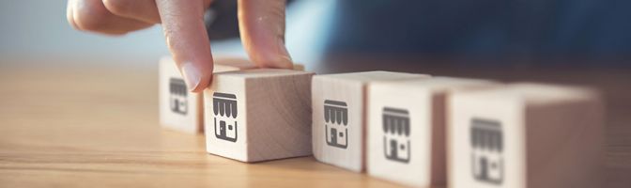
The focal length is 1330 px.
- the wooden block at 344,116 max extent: 3cm
